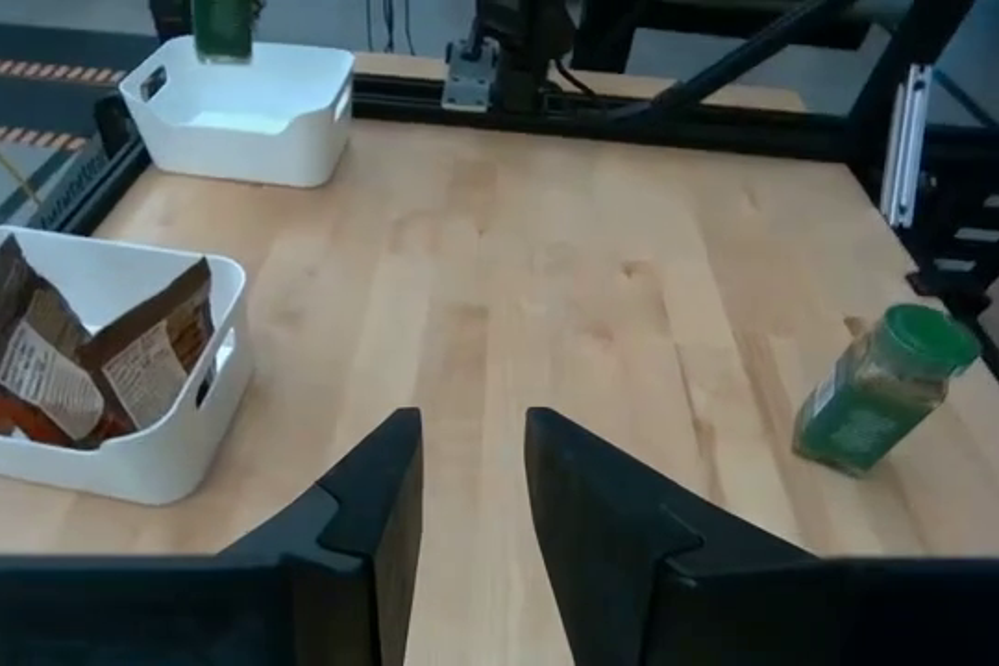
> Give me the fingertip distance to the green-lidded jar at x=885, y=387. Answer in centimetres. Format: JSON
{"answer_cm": 33.0}
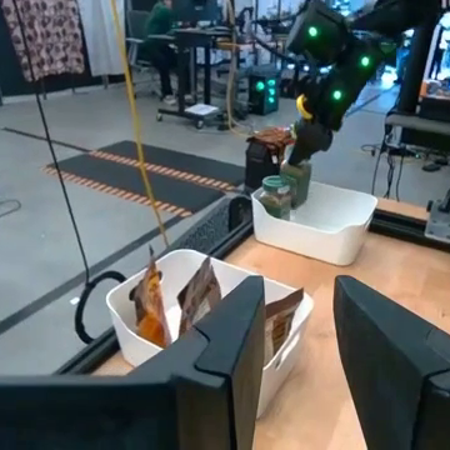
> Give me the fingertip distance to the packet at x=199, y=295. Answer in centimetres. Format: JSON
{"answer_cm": 28.6}
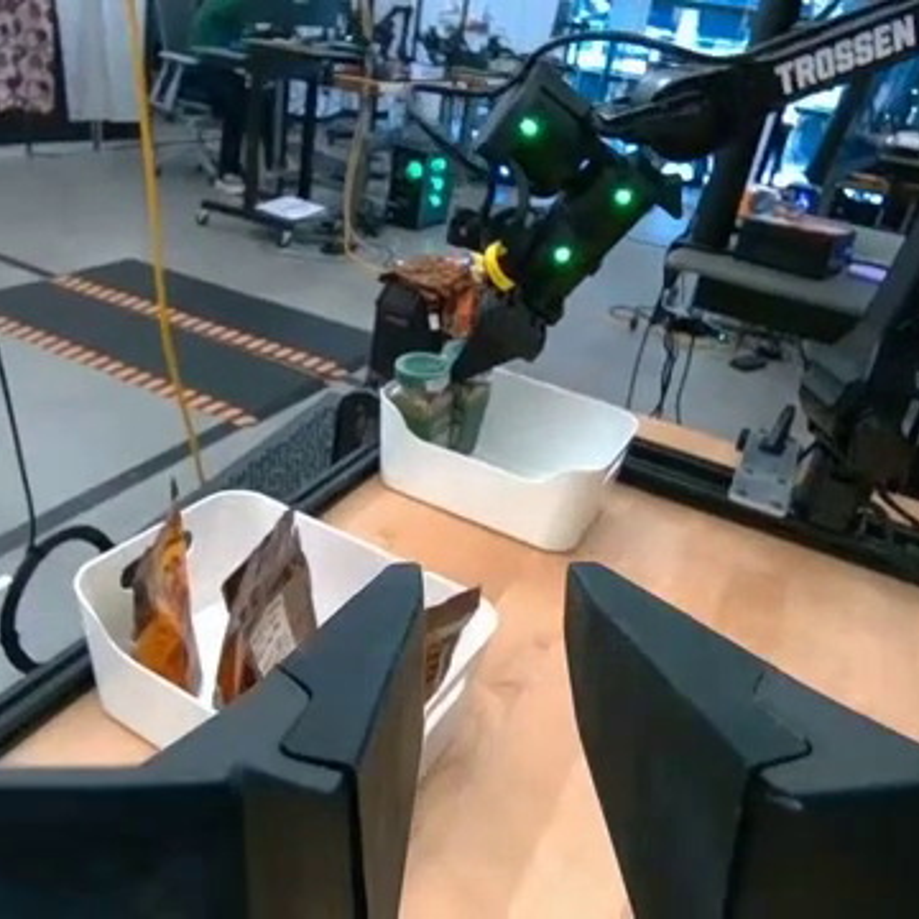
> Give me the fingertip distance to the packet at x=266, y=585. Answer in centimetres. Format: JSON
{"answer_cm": 28.6}
